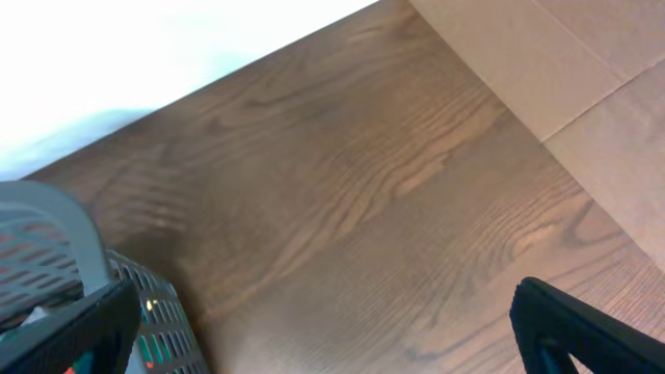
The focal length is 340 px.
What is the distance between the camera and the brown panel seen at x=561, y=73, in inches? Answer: It's about 20.2 inches away.
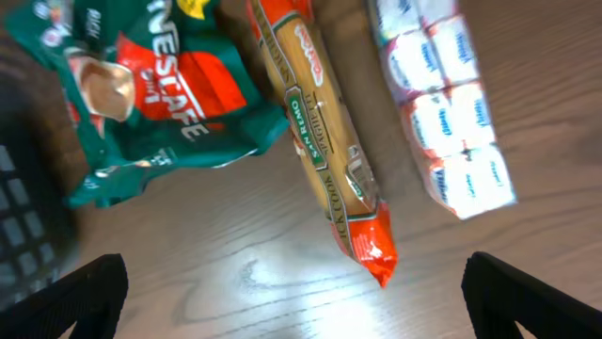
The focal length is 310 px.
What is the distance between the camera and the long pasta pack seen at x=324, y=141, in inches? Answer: It's about 10.3 inches away.
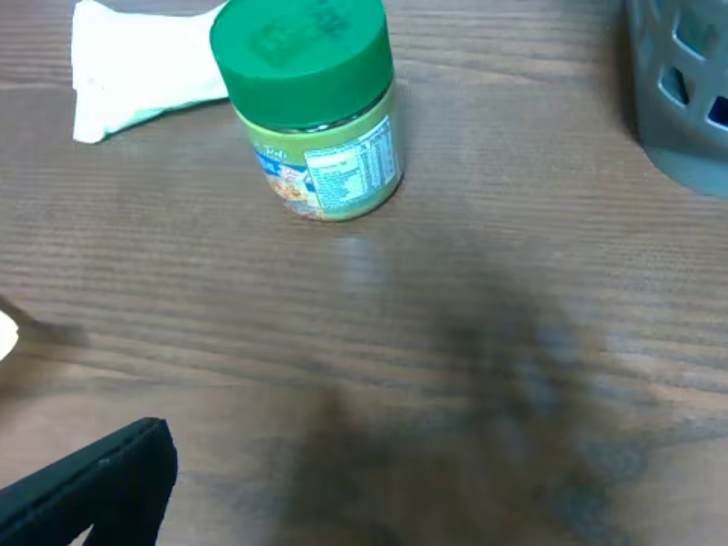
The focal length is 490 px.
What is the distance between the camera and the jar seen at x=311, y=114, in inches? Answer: It's about 7.2 inches away.
